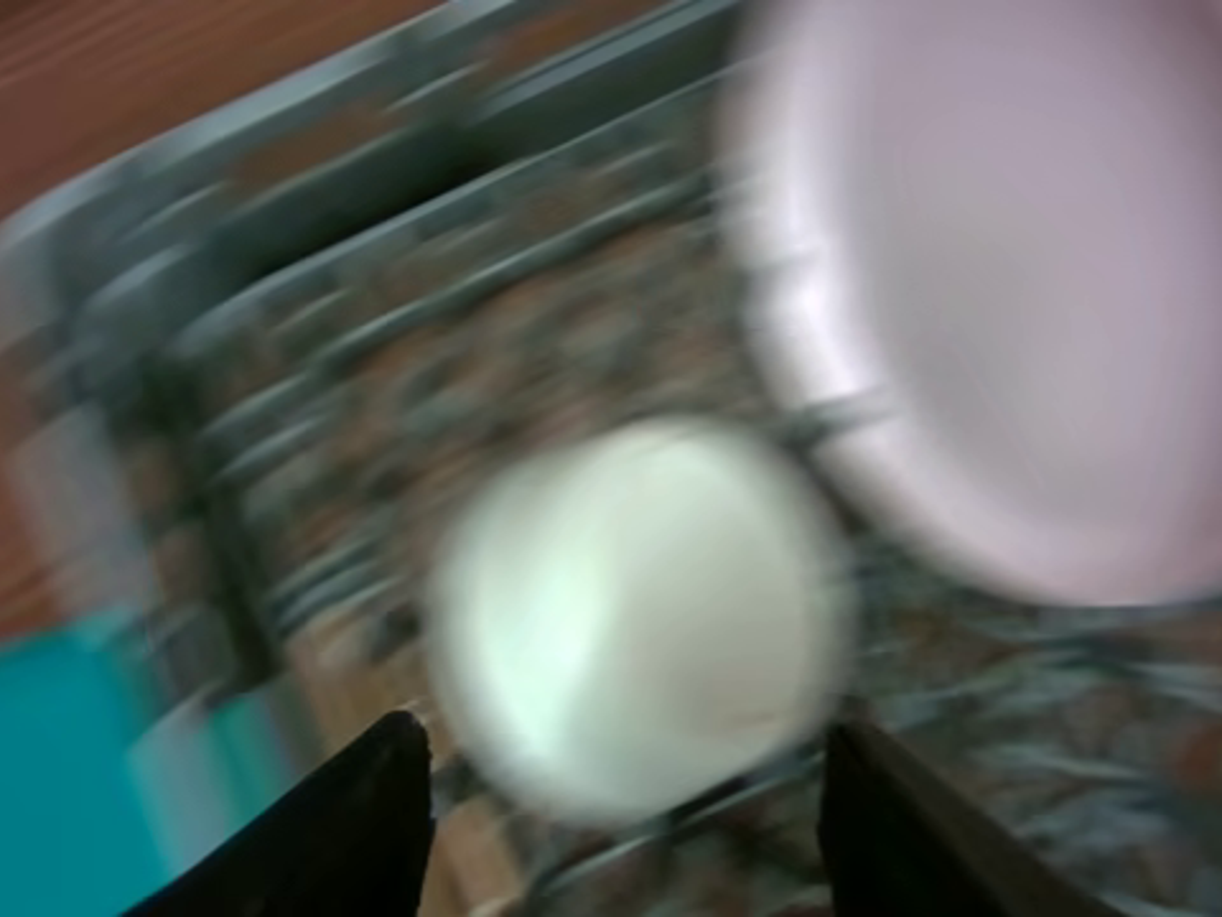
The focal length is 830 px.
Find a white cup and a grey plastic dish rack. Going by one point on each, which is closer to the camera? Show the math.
White cup: pixel (640, 602), depth ≈ 21.1 cm
Grey plastic dish rack: pixel (182, 296), depth ≈ 30.5 cm
Compare the depths: 21.1 < 30.5
Closer to the camera: white cup
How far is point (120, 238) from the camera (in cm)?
27.1
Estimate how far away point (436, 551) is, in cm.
32.6
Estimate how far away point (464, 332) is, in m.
0.335
